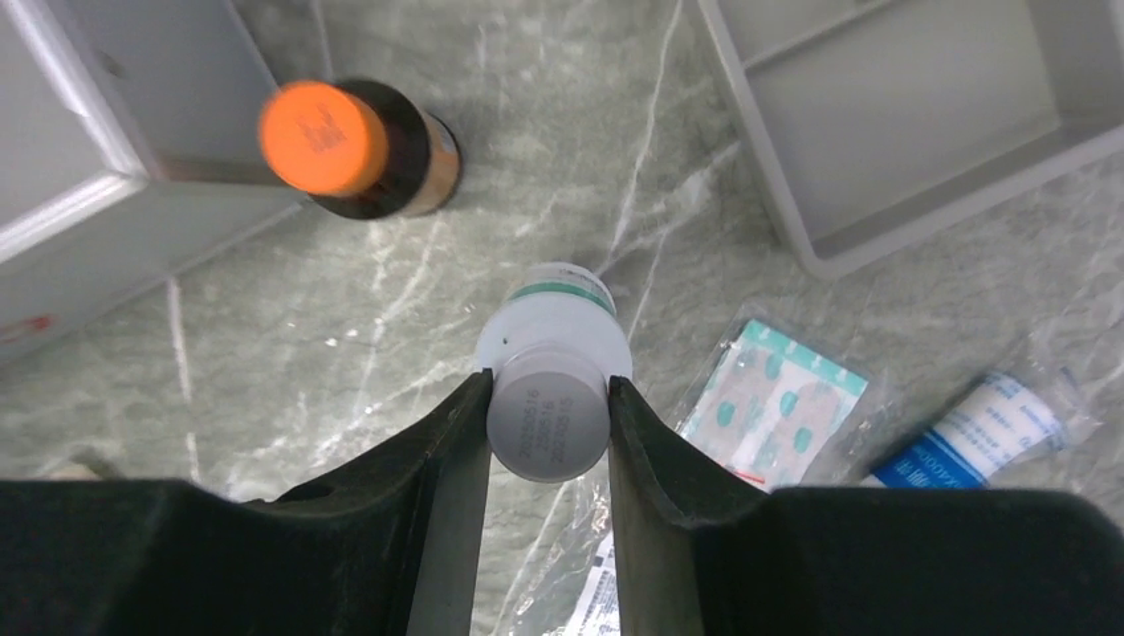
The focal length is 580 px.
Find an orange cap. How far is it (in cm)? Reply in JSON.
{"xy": [321, 131], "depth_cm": 15.0}
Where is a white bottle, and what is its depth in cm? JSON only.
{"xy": [552, 347], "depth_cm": 13.6}
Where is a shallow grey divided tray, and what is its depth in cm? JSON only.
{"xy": [919, 105], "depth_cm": 24.4}
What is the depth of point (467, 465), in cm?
10.8
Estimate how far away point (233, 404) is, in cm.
26.4
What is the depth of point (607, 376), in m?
0.14
